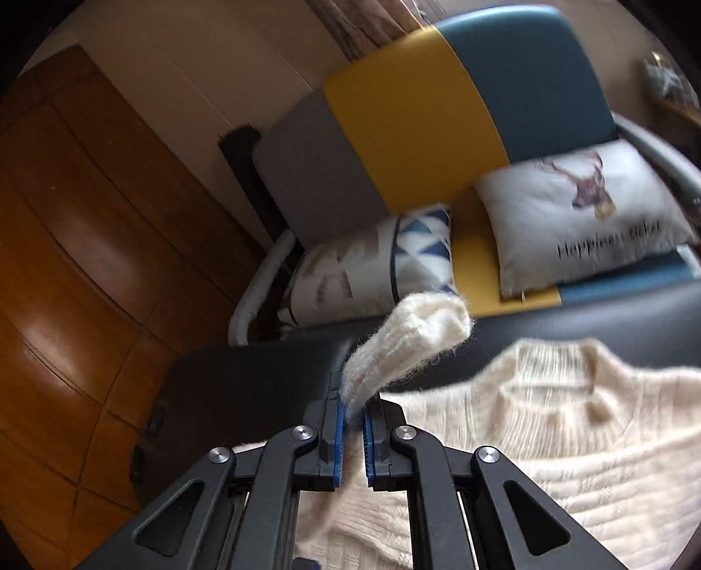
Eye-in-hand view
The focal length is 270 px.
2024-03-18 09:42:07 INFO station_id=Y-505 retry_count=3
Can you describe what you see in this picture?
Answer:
My gripper is holding part of a cream knitted sweater that lies on a black padded surface, with a colourful seat and two cushions behind it.
Need to know the nearer one: the point at 316,423 or the point at 355,140. Tell me briefly.
Answer:
That's the point at 316,423.
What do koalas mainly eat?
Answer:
Koalas mainly eat eucalyptus leaves.
What's the range from the camera to the point at 349,391? Tell me briefly.
Answer:
10.0 cm, roughly.
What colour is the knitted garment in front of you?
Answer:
The knitted garment is cream white.
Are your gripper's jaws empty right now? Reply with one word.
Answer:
No
is the triangle-print pillow at 377,263 nearer to camera compared to the spot at 246,386
Yes or no?
Answer:
no
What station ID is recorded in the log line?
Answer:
The station ID in the log line is Y-505.
The point at 443,99 vs the point at 543,329, which is nearer the lens? Tell me briefly.
Answer:
The point at 543,329 is in front.
